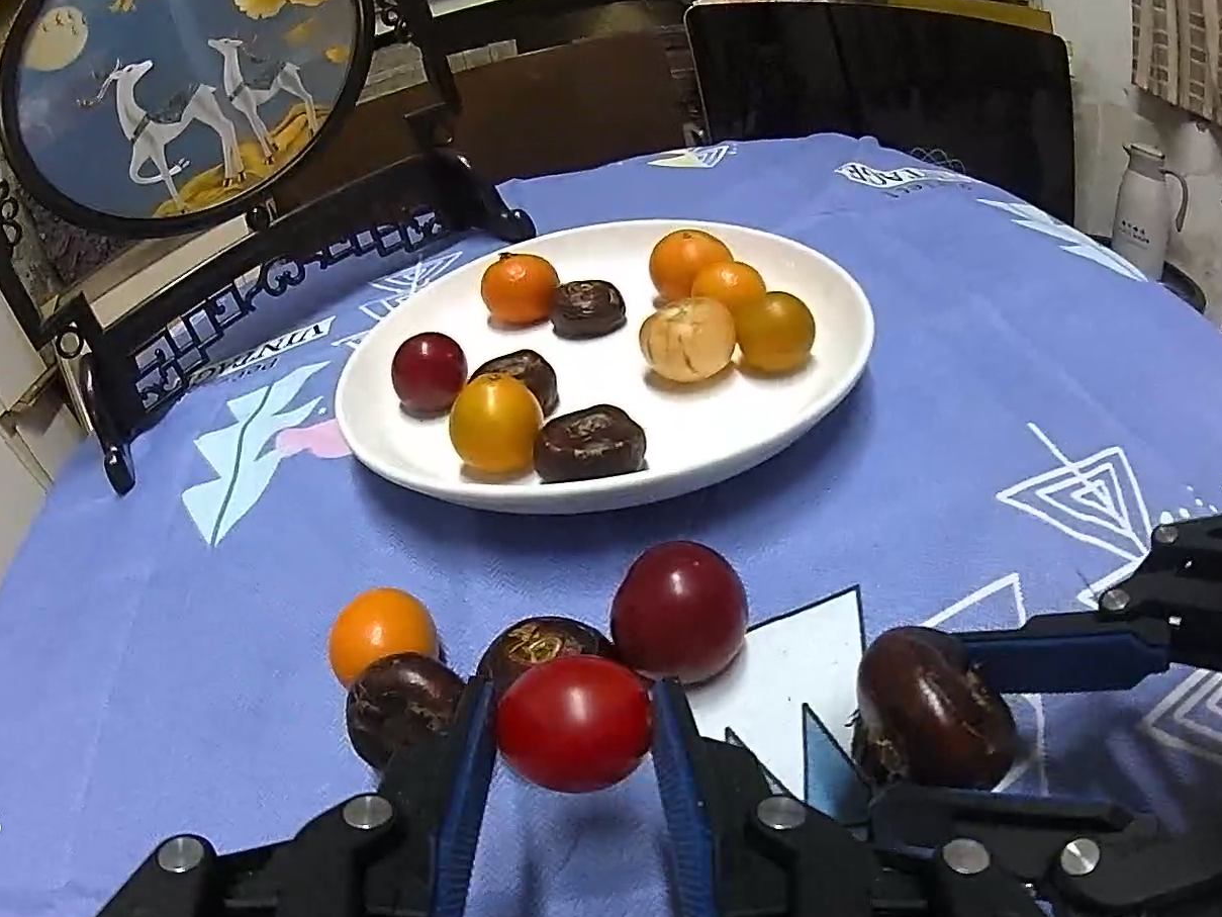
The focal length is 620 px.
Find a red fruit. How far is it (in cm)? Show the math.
Position in the image: (678, 619)
Endpoints: (613, 597), (746, 624)
Apparent size = sqrt((746 - 613)^2 + (624 - 597)^2) = 136 px
True size: about 3.8 cm
Depth = focal length * true size / apparent size = 620 * 3.8 / 136 = 17.3 cm
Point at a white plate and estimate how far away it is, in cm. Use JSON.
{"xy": [707, 432], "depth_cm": 24.4}
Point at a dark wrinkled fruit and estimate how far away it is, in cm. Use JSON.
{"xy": [931, 724], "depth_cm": 9.9}
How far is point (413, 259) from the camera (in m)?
0.507
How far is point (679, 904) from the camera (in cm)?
13.5
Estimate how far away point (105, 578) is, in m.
0.287
